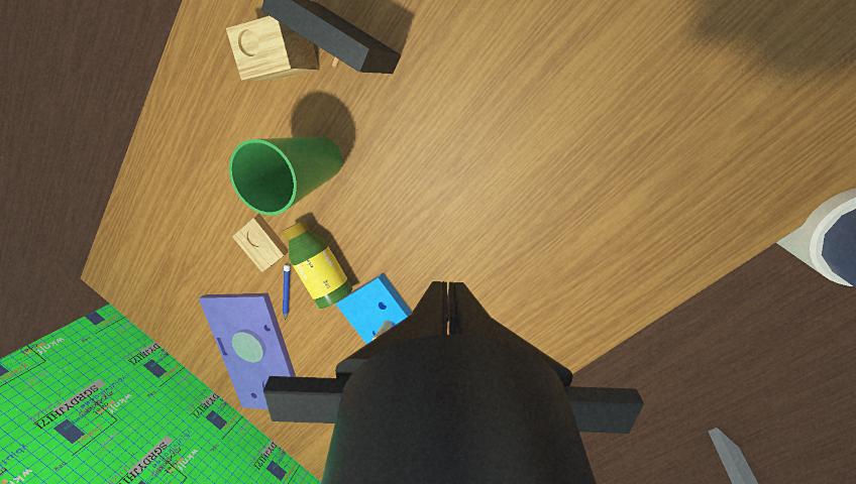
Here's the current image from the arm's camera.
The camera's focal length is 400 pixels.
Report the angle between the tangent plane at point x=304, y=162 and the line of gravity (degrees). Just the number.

6

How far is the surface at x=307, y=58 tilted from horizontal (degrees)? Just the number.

90

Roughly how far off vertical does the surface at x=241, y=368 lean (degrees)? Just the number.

90

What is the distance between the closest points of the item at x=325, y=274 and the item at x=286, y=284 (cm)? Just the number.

3.5

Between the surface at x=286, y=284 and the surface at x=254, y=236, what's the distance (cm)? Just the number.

7.8

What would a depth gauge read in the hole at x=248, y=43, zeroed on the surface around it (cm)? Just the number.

0.5

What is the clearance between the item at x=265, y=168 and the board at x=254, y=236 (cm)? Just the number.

10.2

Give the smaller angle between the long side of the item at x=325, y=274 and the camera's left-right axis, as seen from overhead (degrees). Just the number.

62

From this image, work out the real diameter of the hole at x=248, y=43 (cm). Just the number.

2.4

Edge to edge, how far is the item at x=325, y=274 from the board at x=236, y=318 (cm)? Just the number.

9.8

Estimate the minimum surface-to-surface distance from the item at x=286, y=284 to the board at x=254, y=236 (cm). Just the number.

0.9

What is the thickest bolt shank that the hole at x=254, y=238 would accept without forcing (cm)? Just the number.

2.5

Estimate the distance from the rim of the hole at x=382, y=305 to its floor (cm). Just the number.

1.1

